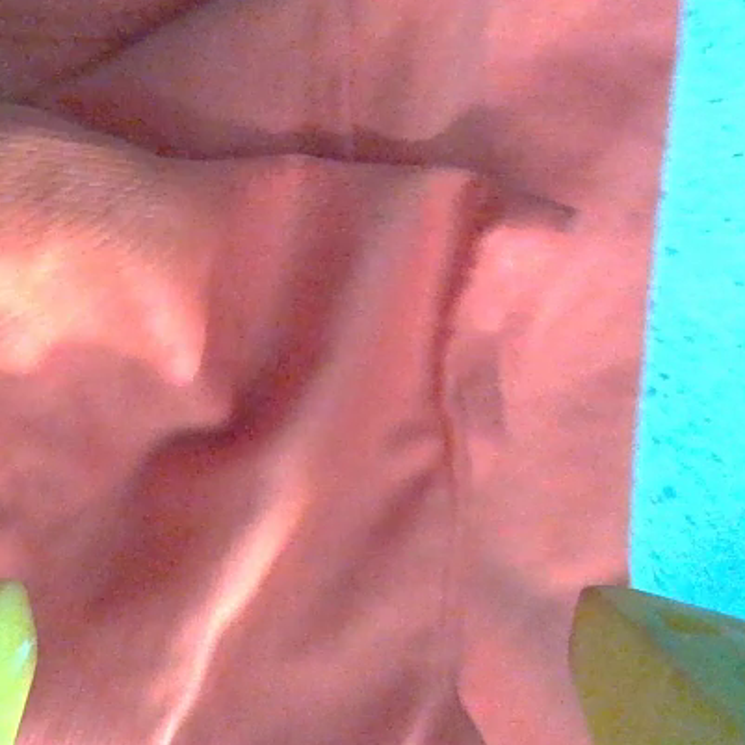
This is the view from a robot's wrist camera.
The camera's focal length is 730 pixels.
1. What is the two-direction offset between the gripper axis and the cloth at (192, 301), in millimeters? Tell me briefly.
Shift it 19 millimeters left and 24 millimeters up.
